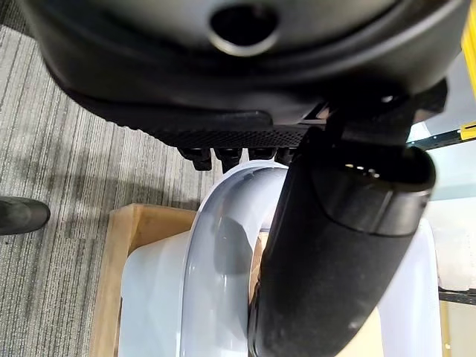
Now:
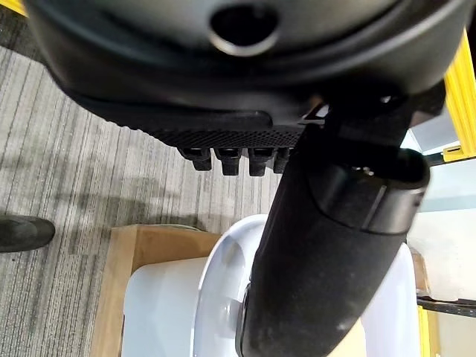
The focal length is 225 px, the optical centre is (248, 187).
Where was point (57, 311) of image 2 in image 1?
[54, 296]
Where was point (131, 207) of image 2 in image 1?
[130, 191]
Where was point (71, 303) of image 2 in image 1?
[68, 288]
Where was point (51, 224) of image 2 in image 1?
[46, 206]
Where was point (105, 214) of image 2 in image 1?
[102, 199]
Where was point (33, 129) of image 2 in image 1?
[25, 106]
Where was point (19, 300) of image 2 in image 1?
[14, 284]
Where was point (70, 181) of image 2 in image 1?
[64, 161]
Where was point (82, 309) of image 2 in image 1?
[81, 294]
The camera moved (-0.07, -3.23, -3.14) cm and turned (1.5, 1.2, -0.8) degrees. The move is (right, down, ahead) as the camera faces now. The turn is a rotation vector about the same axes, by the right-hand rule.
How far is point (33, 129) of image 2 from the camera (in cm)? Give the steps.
Same point in image 1: (25, 106)
Lens distortion: small
With the camera's turn undone = (25, 106) rotated by (-1.5, -1.2, 0.8) degrees = (19, 108)
Parallax in y = 108 - 129 = -21 px
Pixels from centre = 108 - 187 = -79 px
Depth = (focal length × move down - pixels from centre × move ahead) / parallax = (225 × (-3.23) - (-79) × (-3.14)) / (-21) = (-726.75 - 248.06) / (-21) = -974.81 / (-21) = 46.4 cm
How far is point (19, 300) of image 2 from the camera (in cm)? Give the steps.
Same point in image 1: (14, 284)
Lens distortion: small
With the camera's turn undone = (14, 284) rotated by (-1.5, -1.2, 0.8) degrees = (0, 290)
Parallax in x = 0 - 19 = -19 px
Pixels from centre = 0 - 248 = -248 px
Depth = (focal length × move right - pixels from centre × move ahead) / parallax = (225 × (-0.07) - (-248) × (-3.14)) / (-19) = (-15.75 - 778.72) / (-19) = -794.47 / (-19) = 41.8 cm
